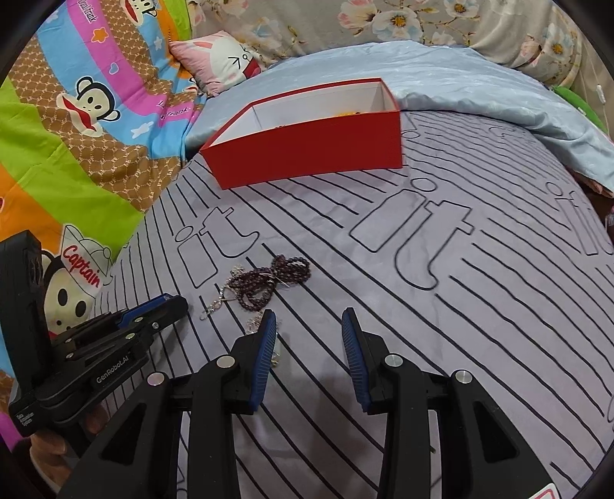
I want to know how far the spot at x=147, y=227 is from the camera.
29.7 cm
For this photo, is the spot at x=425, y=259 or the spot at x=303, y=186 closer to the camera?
the spot at x=425, y=259
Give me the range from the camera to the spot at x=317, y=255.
18.7 cm
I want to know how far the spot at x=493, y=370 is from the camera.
9.9 cm
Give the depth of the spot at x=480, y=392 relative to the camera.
5.4 cm
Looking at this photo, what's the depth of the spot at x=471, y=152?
21.5 cm
